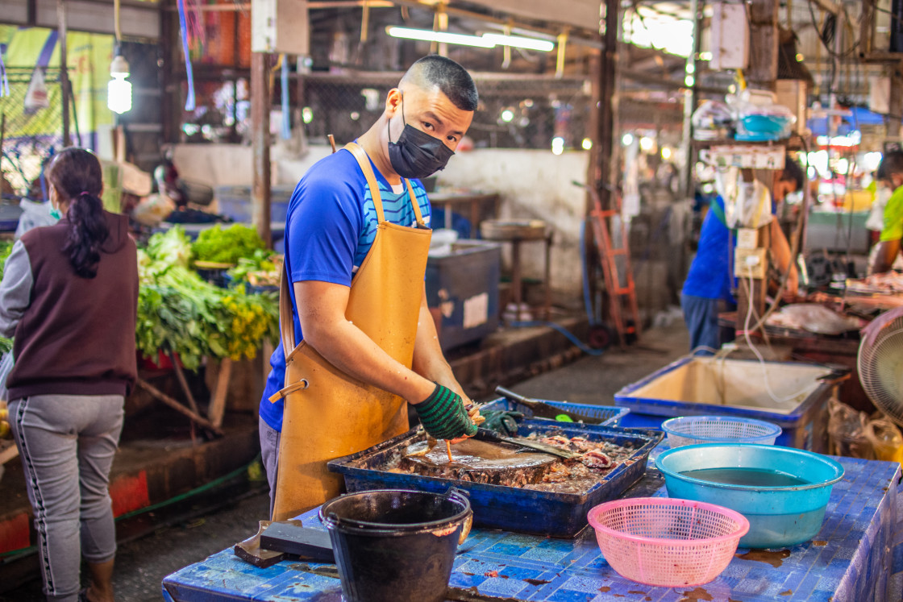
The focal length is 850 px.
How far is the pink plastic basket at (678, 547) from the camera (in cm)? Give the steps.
Edge pixels: (587, 515), (749, 529)
True span ≈ 35.9 cm
Span in pixels = √((749 - 587)² + (529 - 515)²) = 163 px
Distance from the camera = focal length × true span / span in pixels = 850 × 35.9 / 163 = 187.2 cm
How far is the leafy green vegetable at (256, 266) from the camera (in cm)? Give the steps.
Edge pixels: (228, 271), (281, 271)
True span ≈ 38.6 cm
Span in pixels = 281 - 228 = 53 px
Distance from the camera = focal length × true span / span in pixels = 850 × 38.6 / 53 = 619.1 cm
